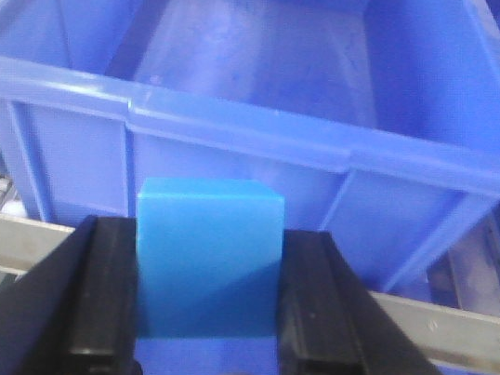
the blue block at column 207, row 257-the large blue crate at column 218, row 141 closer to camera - the blue block
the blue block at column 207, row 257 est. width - 3.3 cm
